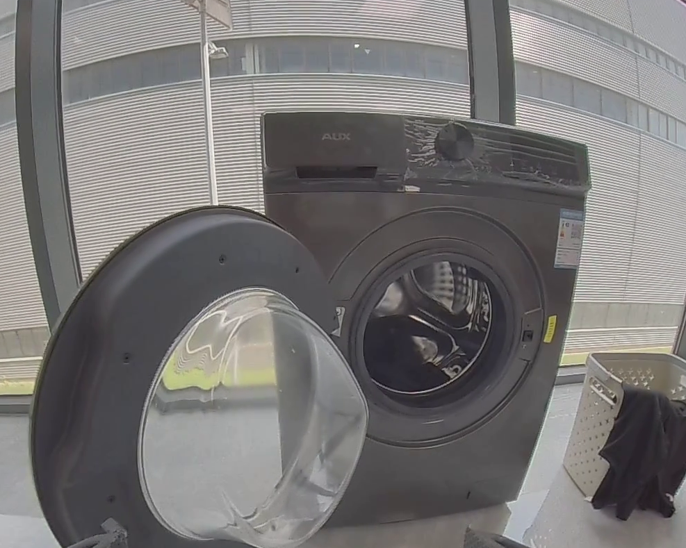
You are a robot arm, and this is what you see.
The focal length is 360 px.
depth to the spot at pixel (x=36, y=305) (cm): 107.3
measured depth of the spot at pixel (x=105, y=519) (cm): 20.6
the spot at pixel (x=523, y=269) camera distance (cm): 64.6
closer: the spot at pixel (x=111, y=335) or the spot at pixel (x=17, y=90): spot at pixel (x=111, y=335)
the spot at pixel (x=442, y=429) z-depth (cm): 68.1
line length the spot at pixel (x=105, y=519) to the spot at pixel (x=17, y=90) (cm): 128.8
the spot at pixel (x=557, y=454) camera depth (cm): 97.2
